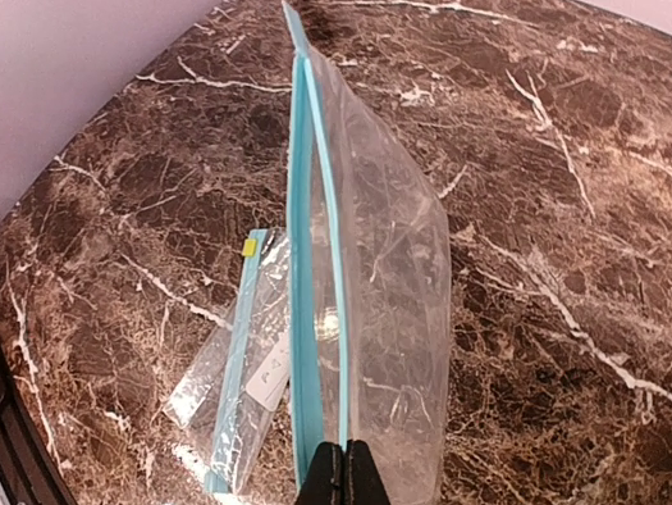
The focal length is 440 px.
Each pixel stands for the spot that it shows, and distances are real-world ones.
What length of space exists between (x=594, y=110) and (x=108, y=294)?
46.4 centimetres

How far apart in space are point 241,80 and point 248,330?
0.297m

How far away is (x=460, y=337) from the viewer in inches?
10.61

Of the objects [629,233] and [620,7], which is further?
[620,7]

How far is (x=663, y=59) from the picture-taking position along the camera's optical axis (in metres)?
0.327

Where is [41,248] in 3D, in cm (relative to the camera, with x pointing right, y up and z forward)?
(-33.7, 0.2, 42.6)

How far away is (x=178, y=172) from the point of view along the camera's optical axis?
16.31 inches

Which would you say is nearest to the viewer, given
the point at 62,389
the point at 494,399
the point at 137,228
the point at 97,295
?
the point at 494,399

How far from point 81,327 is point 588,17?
60.7 cm

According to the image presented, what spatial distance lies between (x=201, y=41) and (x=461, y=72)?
0.364m

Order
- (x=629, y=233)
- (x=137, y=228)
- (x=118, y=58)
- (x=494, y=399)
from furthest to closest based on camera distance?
(x=118, y=58)
(x=137, y=228)
(x=629, y=233)
(x=494, y=399)

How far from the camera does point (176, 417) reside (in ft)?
0.959

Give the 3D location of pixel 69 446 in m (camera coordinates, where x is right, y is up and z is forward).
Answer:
(-0.225, -0.166, 0.301)

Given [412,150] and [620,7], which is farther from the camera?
[620,7]

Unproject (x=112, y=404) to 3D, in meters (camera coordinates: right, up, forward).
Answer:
(-0.181, -0.124, 0.310)

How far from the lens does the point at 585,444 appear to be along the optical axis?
0.708 feet

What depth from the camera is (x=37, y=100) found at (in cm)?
48.6

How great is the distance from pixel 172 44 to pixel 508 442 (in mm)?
631

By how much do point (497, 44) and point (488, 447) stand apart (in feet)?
1.205

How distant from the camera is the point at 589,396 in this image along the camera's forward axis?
0.228m

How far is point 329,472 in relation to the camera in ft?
0.257

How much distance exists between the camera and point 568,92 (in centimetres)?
33.7

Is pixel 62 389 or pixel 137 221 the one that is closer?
pixel 62 389
